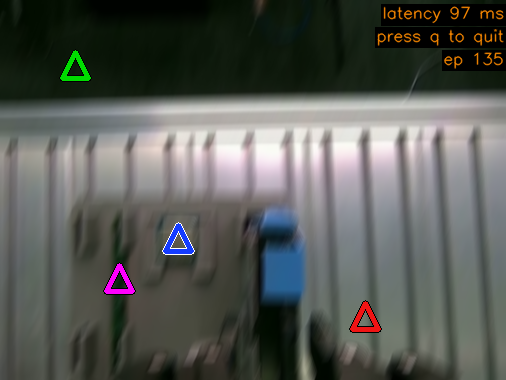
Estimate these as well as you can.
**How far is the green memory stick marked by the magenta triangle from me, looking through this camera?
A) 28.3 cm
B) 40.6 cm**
A)

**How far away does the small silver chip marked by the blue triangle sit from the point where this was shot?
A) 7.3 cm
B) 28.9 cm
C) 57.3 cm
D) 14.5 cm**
B)

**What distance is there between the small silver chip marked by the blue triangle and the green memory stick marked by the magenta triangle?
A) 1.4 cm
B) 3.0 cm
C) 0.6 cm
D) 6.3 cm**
D)

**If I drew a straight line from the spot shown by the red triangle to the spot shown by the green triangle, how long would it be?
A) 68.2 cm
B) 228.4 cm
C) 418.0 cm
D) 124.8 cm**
D)

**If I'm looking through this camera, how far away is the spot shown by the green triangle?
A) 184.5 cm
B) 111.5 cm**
B)

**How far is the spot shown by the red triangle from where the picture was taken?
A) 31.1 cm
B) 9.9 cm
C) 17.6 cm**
A)

